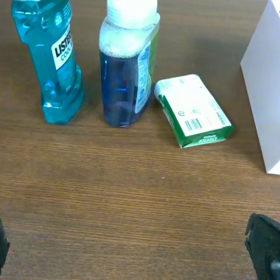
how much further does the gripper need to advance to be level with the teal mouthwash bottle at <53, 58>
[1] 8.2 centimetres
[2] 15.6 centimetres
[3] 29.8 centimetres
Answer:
2
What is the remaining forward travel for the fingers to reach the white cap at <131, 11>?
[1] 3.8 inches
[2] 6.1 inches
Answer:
2
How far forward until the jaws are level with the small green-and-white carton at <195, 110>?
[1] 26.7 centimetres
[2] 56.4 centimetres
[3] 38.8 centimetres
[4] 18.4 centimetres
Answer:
4
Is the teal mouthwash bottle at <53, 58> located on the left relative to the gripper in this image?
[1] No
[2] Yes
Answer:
2
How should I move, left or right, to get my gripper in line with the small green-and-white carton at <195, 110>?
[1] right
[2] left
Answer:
1
